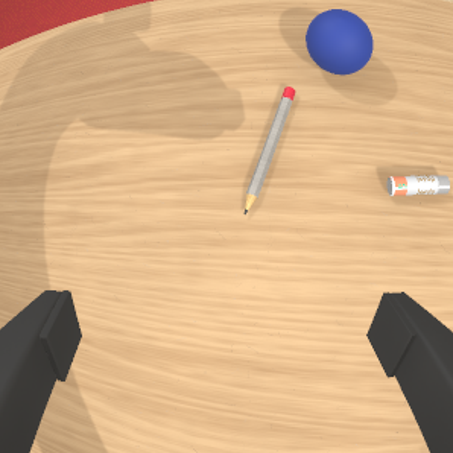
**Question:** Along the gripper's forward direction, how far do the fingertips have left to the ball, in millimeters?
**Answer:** 173

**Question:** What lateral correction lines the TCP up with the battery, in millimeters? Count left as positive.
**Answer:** -150

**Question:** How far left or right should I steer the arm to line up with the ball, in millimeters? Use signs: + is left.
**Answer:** -93

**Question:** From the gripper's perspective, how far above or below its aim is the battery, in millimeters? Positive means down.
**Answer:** -3

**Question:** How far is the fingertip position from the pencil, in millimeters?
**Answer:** 182

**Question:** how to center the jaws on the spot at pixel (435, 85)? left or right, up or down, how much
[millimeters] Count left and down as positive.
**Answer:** (-199, -80)

